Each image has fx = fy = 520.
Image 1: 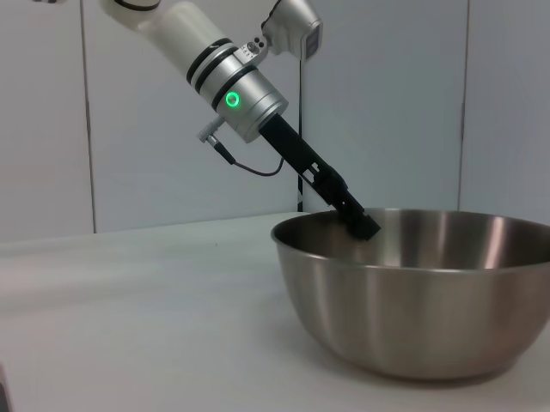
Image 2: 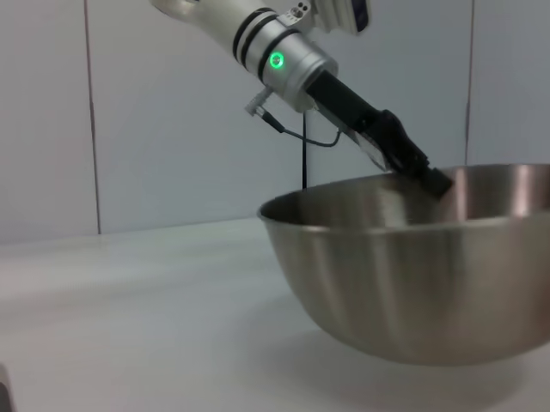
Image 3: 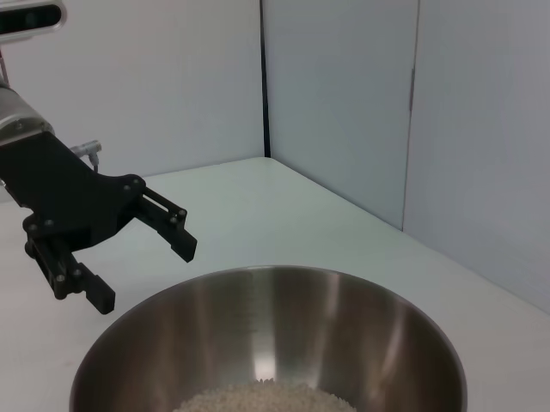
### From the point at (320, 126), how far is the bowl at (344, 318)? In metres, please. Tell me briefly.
About 0.459 meters, straight-line.

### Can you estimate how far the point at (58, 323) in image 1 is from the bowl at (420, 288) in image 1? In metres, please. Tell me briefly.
Around 0.322 meters, point to point.

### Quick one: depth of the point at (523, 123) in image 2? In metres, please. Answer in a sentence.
It's roughly 0.638 meters from the lens.

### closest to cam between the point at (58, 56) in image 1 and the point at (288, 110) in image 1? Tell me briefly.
The point at (58, 56) in image 1, it seems.

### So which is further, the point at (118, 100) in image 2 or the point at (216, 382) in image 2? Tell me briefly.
The point at (118, 100) in image 2, I'd say.

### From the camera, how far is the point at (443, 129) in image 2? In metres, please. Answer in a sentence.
That's 0.743 meters.

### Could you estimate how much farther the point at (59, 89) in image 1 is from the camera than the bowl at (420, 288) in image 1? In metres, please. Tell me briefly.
0.477 meters farther.

